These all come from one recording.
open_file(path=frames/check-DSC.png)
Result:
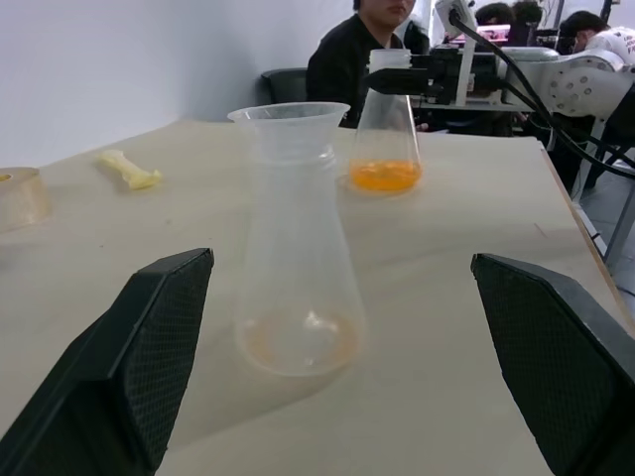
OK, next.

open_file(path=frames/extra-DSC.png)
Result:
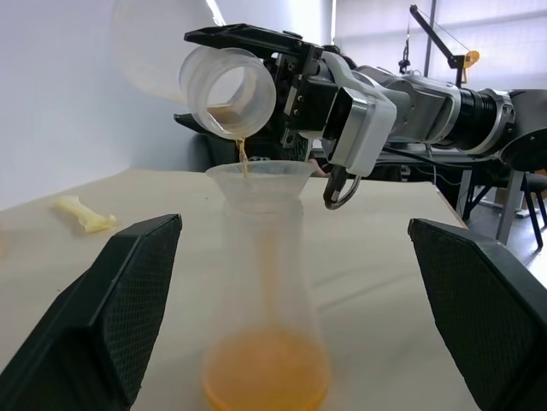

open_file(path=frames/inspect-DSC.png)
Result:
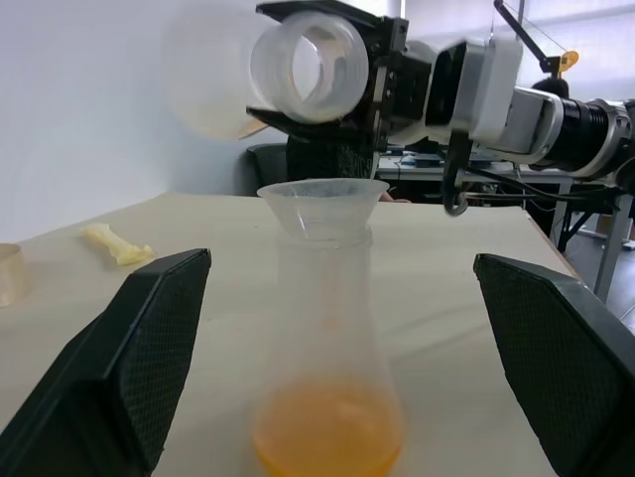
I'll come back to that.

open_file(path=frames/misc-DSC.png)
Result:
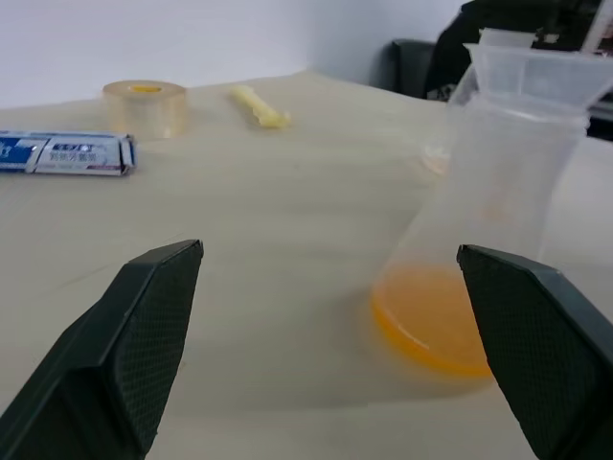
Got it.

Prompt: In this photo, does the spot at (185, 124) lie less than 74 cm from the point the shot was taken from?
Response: yes

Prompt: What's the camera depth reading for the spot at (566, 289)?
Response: 6.9 cm

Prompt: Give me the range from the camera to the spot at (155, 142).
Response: 44.2 cm

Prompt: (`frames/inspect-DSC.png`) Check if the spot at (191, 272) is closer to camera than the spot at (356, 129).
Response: yes

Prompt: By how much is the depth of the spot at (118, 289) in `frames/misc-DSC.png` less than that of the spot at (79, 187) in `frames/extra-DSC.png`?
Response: 68.3 cm

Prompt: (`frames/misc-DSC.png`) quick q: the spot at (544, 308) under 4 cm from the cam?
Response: no

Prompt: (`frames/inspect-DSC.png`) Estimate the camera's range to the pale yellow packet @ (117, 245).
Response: 55.7 cm

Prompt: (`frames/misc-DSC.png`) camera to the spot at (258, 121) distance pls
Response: 54.2 cm

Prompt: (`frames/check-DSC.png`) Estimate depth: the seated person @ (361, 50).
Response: 95.9 cm

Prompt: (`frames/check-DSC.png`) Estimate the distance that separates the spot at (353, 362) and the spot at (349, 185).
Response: 30.6 cm

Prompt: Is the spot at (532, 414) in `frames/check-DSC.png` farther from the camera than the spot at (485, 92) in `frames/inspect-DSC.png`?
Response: no

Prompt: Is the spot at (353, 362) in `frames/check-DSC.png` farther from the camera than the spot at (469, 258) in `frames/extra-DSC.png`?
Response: yes

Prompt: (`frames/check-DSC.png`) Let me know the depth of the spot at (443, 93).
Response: 38.2 cm

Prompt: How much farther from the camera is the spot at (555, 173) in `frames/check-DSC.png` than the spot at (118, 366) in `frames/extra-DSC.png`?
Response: 46.9 cm

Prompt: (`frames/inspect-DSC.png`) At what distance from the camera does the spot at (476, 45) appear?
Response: 18.6 cm

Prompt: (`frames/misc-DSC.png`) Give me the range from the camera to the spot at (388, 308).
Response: 21.6 cm

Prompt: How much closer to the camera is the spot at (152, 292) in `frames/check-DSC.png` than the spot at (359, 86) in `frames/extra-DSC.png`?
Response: 14.0 cm

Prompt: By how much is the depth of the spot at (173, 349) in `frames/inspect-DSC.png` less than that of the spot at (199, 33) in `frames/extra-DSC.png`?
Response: 11.4 cm

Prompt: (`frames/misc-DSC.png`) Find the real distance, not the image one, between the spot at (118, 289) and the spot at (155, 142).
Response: 41.6 cm

